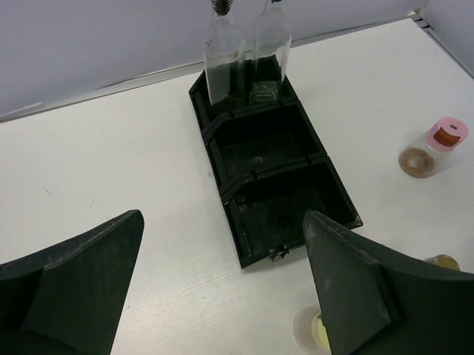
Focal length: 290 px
1. Should the hand be moved left or right to match up with the black tray at x=259, y=151?
right
2. Measured only along the gripper's pointing direction, how far away from the fingertips is the black tray at x=259, y=151? (Unit: meters)
approximately 0.305 m
